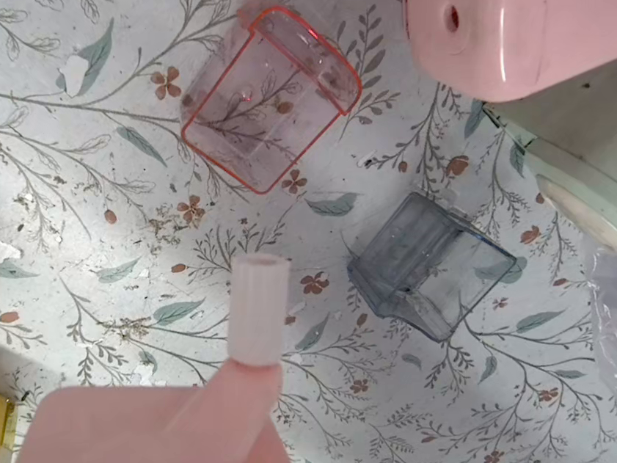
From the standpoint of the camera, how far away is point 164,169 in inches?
9.23

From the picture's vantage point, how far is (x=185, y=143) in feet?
0.76

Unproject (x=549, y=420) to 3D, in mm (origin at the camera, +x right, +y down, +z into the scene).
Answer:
(189, 148, 475)

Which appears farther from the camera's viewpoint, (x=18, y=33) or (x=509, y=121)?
(x=509, y=121)

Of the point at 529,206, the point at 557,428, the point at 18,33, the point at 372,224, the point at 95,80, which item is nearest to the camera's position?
the point at 18,33

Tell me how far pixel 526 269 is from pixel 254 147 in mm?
204

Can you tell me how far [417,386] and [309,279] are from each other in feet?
0.47

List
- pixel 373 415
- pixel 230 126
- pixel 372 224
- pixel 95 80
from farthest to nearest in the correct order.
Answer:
pixel 373 415 > pixel 372 224 > pixel 230 126 > pixel 95 80

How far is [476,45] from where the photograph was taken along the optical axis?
178mm

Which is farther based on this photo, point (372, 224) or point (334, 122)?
point (372, 224)

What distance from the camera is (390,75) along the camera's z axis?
0.836 ft

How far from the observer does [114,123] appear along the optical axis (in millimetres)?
214

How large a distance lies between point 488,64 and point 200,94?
0.11m

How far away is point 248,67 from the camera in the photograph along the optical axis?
0.731 feet

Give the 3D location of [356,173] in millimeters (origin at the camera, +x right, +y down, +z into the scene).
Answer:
(21, -28, 276)

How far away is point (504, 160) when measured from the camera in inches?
12.03

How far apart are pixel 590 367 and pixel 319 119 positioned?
317 mm

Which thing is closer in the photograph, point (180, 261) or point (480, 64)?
point (480, 64)

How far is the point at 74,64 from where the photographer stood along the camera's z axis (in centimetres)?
19.5

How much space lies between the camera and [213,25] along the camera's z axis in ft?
0.69

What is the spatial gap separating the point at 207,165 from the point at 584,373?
1.150 ft

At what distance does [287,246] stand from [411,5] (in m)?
0.13

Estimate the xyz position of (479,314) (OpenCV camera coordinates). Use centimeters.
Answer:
(10.6, 5.3, 37.0)
